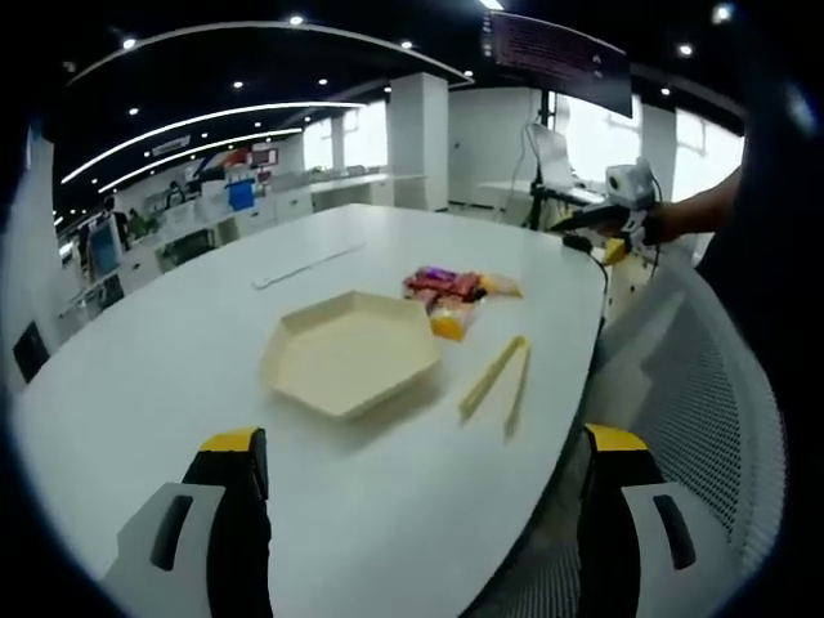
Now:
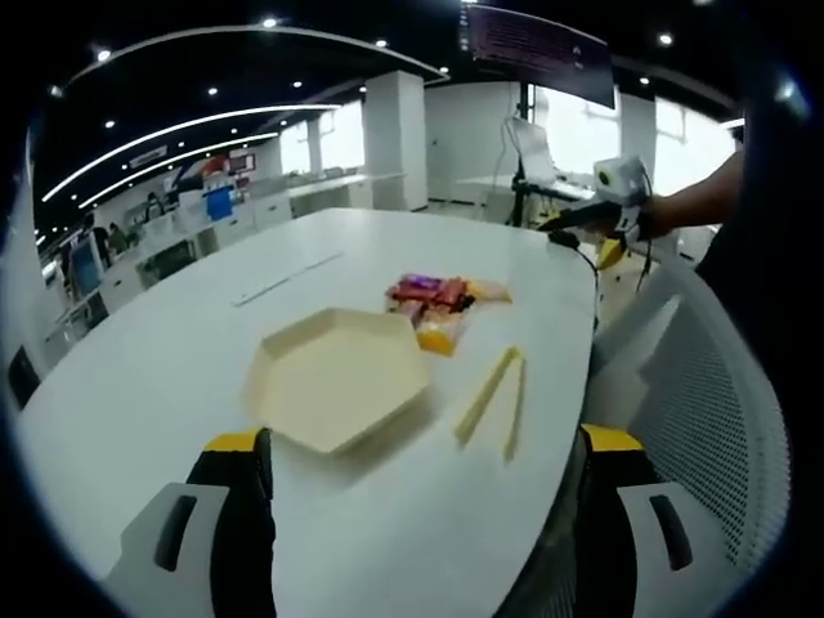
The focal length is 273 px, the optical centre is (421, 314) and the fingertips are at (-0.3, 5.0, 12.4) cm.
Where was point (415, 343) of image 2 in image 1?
[428, 327]
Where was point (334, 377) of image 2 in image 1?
[349, 353]
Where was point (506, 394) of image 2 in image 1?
[510, 377]
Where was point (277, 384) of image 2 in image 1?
[294, 357]
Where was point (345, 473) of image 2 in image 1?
[354, 438]
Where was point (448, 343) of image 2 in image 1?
[459, 329]
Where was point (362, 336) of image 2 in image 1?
[378, 319]
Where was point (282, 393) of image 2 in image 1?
[299, 365]
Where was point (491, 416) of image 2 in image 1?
[494, 396]
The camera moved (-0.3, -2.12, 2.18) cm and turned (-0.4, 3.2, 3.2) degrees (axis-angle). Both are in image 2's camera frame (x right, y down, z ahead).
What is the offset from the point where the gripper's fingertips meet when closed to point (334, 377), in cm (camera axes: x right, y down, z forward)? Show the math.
Same point in image 1: (349, 353)
Lens distortion: too large to triangulate
Estimated depth ≈ 29.4 cm
Right of the camera ≈ -9.9 cm
Down from the camera ≈ 7.3 cm
Offset = (right, down, depth) - fingertips = (-9.9, 7.3, 29.4) - (-0.3, 5.0, 12.4) = (-9.6, 2.3, 17.0) cm
Between the fingers? no
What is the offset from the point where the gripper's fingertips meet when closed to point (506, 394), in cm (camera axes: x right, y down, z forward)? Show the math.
Same point in image 1: (510, 377)
Lens distortion: too large to triangulate
Estimated depth ≈ 26.9 cm
Right of the camera ≈ 9.0 cm
Down from the camera ≈ 8.5 cm
Offset = (right, down, depth) - fingertips = (9.0, 8.5, 26.9) - (-0.3, 5.0, 12.4) = (9.3, 3.5, 14.5) cm
Between the fingers? no
